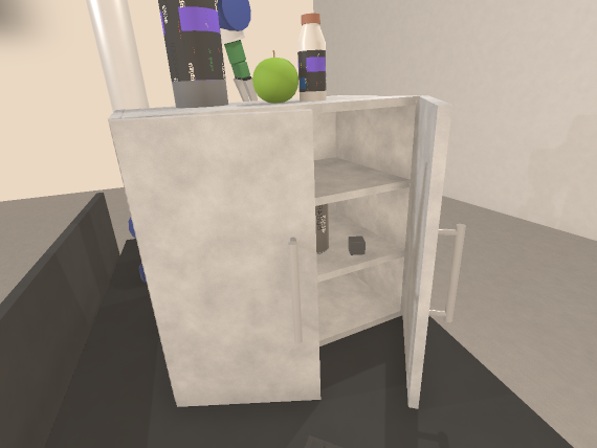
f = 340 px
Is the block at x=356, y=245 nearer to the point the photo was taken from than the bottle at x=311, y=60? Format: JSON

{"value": false}

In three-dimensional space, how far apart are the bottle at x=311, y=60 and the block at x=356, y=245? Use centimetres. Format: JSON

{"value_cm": 32.8}

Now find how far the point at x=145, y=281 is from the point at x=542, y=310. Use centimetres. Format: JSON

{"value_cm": 205.3}

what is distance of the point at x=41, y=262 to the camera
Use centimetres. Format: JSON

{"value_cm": 63.7}

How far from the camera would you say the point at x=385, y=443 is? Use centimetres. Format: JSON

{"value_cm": 46.5}

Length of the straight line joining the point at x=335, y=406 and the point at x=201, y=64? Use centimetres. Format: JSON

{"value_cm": 56.2}

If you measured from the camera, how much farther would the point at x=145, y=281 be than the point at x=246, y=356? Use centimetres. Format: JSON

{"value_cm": 37.3}

